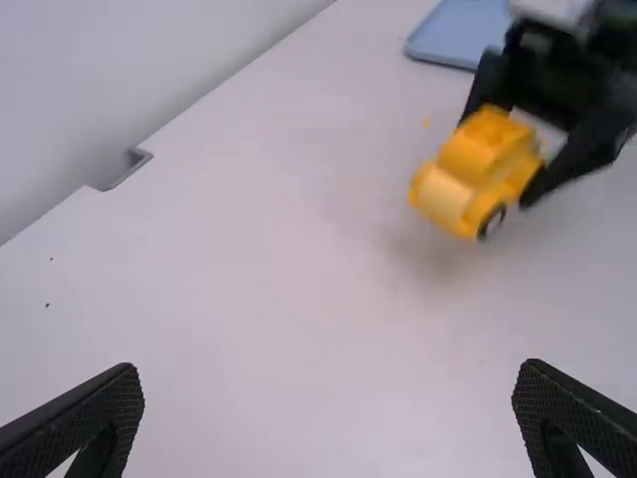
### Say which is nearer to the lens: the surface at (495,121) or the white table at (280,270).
the surface at (495,121)

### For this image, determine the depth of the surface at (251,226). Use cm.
about 34.0 cm

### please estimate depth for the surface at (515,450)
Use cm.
about 22.2 cm

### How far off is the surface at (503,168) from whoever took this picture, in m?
about 0.237 m

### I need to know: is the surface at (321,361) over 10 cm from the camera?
yes

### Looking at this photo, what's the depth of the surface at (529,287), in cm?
about 29.3 cm

